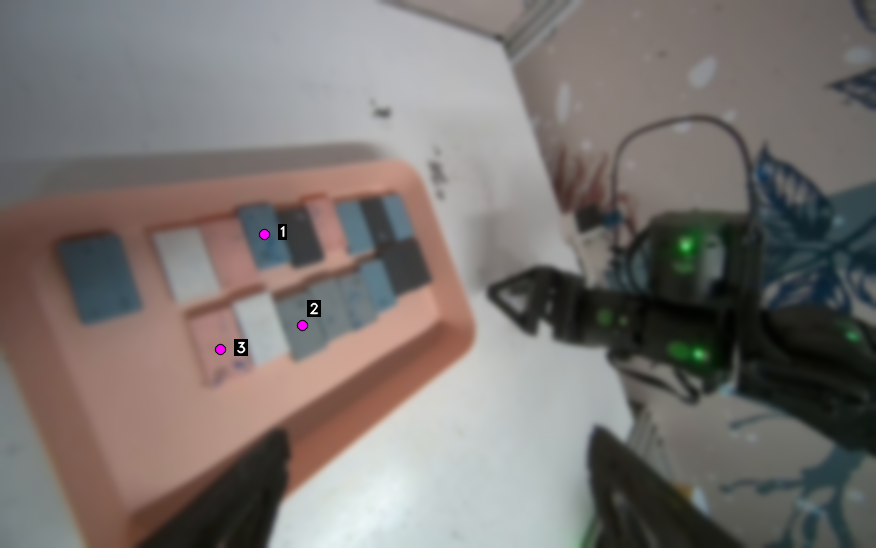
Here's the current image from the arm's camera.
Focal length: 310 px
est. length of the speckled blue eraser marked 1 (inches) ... 2
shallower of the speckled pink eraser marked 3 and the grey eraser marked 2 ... speckled pink eraser
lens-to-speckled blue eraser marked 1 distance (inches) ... 9
